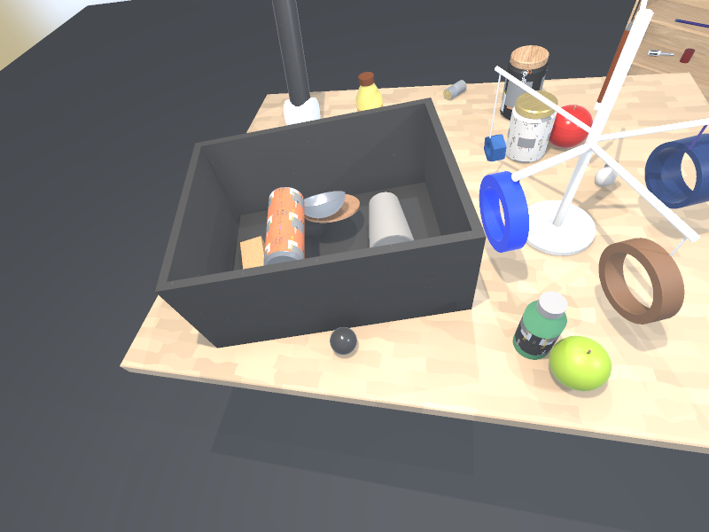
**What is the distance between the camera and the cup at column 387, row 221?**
Estimated at 59.4 centimeters.

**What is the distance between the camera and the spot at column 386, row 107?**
Estimated at 60.9 centimeters.

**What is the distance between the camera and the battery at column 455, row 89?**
Estimated at 86.9 centimeters.

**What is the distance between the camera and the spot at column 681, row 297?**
Estimated at 39.9 centimeters.

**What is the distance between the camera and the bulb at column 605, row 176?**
Estimated at 64.2 centimeters.

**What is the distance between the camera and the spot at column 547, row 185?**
Estimated at 68.5 centimeters.

